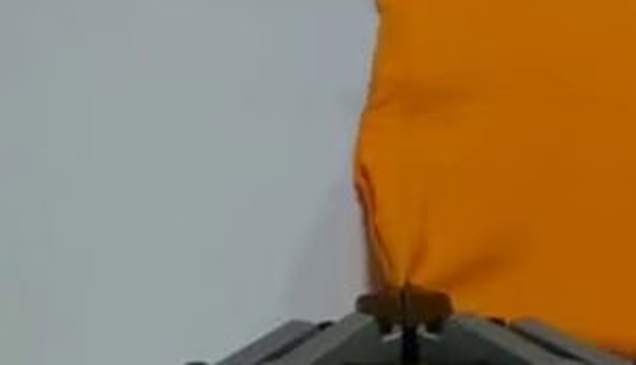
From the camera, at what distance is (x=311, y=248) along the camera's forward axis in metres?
0.271

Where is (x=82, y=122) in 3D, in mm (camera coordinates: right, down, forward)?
(-103, -27, 310)

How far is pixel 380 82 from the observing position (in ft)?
1.172

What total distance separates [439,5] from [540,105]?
0.370ft

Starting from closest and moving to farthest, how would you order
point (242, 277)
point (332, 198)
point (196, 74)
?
point (242, 277)
point (332, 198)
point (196, 74)

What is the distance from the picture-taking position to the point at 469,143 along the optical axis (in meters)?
0.330

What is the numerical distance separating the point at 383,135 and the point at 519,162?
67mm

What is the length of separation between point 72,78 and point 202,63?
6.3 cm

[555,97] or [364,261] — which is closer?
[364,261]

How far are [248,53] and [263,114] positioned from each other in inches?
2.16

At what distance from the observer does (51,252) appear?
0.254 meters

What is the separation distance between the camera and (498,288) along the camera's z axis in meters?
0.261

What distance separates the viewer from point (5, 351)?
22.2 cm

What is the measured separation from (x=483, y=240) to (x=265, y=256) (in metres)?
0.088

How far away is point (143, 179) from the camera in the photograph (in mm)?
288

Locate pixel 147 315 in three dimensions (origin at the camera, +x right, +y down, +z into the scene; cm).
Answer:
(-5.6, 4.4, 23.9)

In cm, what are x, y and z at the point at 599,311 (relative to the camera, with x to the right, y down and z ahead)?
(10.6, 4.9, 25.8)

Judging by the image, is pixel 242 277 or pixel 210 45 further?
pixel 210 45

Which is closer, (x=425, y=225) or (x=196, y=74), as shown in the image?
(x=425, y=225)

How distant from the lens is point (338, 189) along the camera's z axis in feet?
0.983

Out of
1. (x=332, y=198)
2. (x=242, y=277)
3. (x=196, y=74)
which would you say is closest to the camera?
(x=242, y=277)

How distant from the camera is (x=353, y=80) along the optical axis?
36.5 centimetres

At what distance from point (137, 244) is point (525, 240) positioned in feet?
0.504
